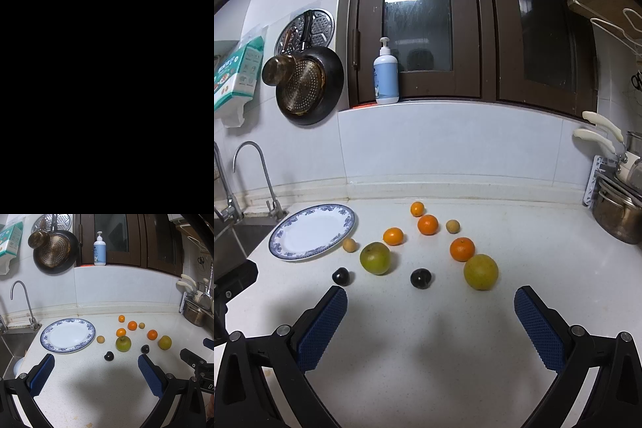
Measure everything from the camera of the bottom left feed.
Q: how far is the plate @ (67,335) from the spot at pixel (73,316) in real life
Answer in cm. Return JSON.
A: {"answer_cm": 17.0}
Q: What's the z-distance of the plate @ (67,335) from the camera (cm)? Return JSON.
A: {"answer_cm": 36.4}
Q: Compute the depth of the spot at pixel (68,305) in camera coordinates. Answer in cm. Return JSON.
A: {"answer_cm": 49.9}
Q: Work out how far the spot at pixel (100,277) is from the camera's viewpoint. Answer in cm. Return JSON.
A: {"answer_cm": 45.9}
